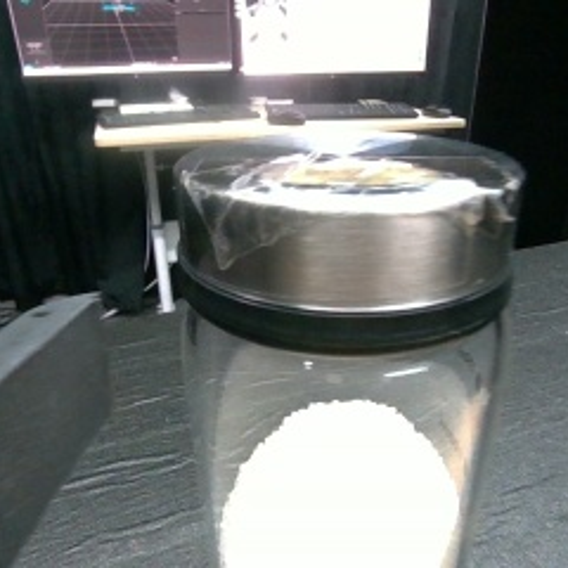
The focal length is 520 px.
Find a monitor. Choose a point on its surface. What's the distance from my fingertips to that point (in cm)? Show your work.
Where the fingertips would meet: pixel (337, 319), depth ≈ 11.4 cm
Monitor: pixel (86, 39), depth ≈ 159.6 cm
Ahead = object depth - fingertip depth = 159.6 - 11.4 = 148.2 cm
Right of the fingertips ≈ -65.7 cm
Down from the fingertips ≈ -77.7 cm
Distance = √(ahead² + right² + down²) = √(148.2² + (-65.7)² + (-77.7)²) = 179.8 cm
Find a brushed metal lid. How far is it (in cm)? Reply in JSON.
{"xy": [344, 221], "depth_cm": 6.3}
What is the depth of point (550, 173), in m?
1.28
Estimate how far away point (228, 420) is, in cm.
8.3
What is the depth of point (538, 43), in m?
1.23
